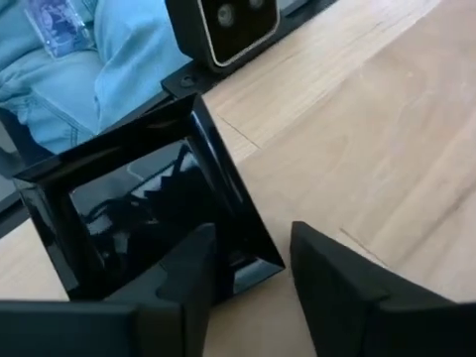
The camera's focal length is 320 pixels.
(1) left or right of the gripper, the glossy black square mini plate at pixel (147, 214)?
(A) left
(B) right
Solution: A
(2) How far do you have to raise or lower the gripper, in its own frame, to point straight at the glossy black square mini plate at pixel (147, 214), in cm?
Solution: 0.8 cm up
